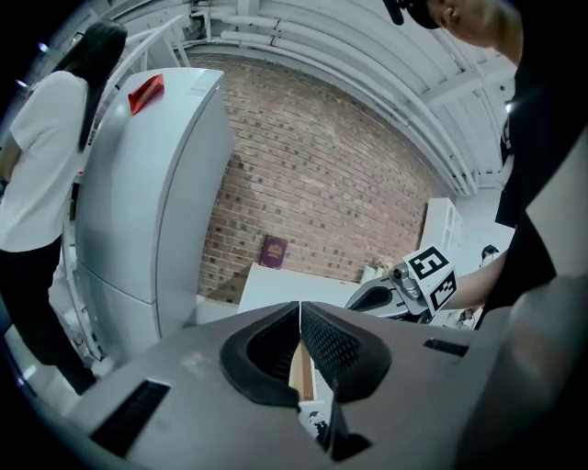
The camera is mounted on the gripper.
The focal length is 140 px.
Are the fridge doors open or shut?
They are shut.
the depth at pixel column 331, row 283? [m]
Around 1.050 m
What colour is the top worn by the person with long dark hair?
It is white.
Tell me how far into the scene the point @ column 277, row 287 sits, measured from the camera. [m]
Around 0.716 m
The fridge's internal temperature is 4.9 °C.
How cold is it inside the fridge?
4.9 °C
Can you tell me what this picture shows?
It's a wide fisheye view past a gripper's black jaws into a room with a brick wall, a tall pale fridge, and people standing on either side.
Please give distance of the point @ column 277, row 287 from pixel column 204, row 235. [m]
Around 0.564 m
